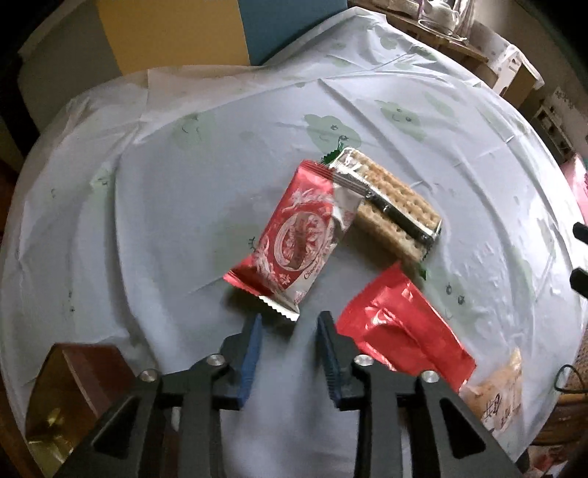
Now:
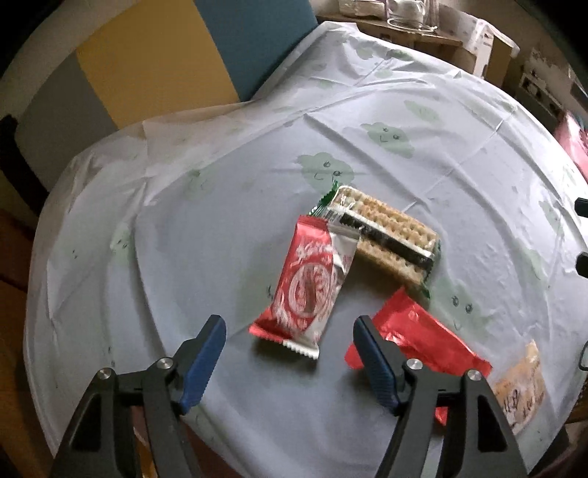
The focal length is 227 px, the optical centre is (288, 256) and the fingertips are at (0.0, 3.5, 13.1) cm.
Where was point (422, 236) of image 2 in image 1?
[425, 214]
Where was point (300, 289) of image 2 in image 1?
[288, 239]
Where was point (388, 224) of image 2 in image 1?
[392, 194]
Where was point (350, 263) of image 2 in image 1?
[350, 220]
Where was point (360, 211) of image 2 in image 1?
[365, 175]
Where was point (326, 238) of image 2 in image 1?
[328, 187]
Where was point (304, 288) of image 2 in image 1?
[293, 238]
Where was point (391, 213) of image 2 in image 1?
[396, 184]
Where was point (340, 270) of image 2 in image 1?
[338, 226]
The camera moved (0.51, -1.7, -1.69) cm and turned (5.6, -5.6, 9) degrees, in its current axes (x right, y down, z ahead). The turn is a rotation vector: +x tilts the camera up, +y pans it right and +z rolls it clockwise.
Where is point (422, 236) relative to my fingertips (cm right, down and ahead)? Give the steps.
Match in image 1: (425, 214)
Lens distortion: significant, but it mostly cancels in the depth
Corrected for the turn = (425, 214) rotated by (-5.6, 5.6, -9) degrees = (447, 211)
Disparity in x = 447 − 422 = 25 px
Pixels from centre = 447 − 288 = 159 px
Depth = (focal length × move right − pixels from centre × move ahead) / disparity = (227 × 0.51 − 159 × (-1.69)) / 25 = (115.77 − (-268.71)) / 25 = 384.48 / 25 = 15.4 cm
Right of the camera ≈ 10.5 cm
Down from the camera ≈ -1.6 cm
From the fingertips = (right, down, depth) − fingertips = (10.5, -1.6, 15.4) − (0.0, 3.5, 13.1) = (10.5, -5.1, 2.3) cm
Between the fingers? no
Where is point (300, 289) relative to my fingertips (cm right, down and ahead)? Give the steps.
Match in image 1: (288, 239)
Lens distortion: small
Corrected for the turn = (288, 239) rotated by (-5.6, 5.6, -9) degrees = (309, 260)
Disparity in y = 260 − 289 = -29 px
Pixels from centre = 260 − 256 = 4 px
Depth = (focal length × move down − pixels from centre × move ahead) / disparity = (227 × (-1.7) − 4 × (-1.69)) / (-29) = (-385.9 − (-6.76)) / (-29) = -379.14 / (-29) = 13.1 cm
Right of the camera = (x − centre x) × depth / focal length = (300 − 288) × 13.1 / 227 = 0.7 cm
Down from the camera = (y − centre y) × depth / focal length = (289 − 256) × 13.1 / 227 = 1.9 cm
From the fingertips = (right, down, depth) − fingertips = (0.7, 1.9, 13.1) − (0.0, 3.5, 13.1) = (0.7, -1.6, 0.0) cm
Between the fingers? maybe
